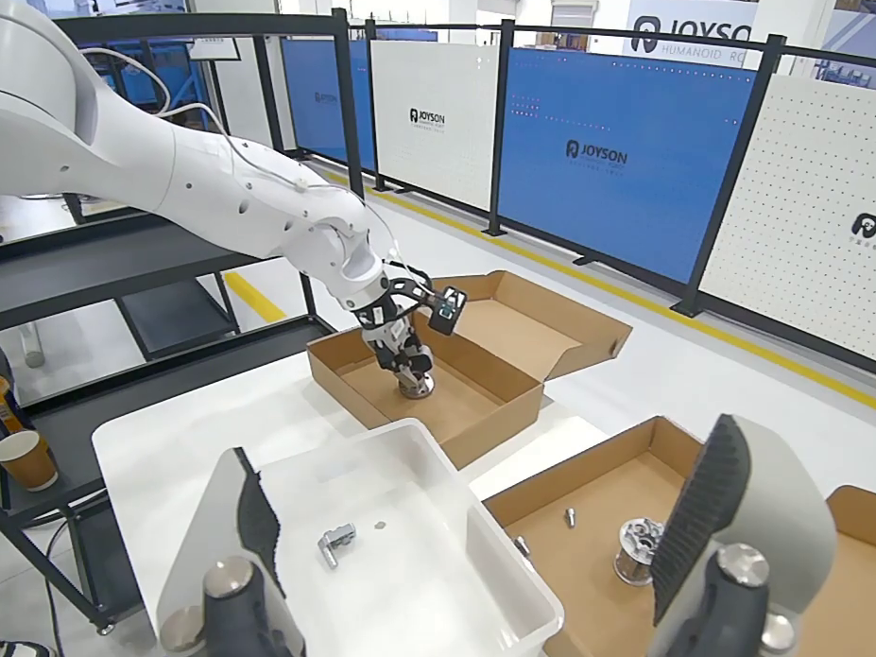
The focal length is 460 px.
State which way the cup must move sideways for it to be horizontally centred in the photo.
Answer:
Right.
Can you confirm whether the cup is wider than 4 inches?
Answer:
No.
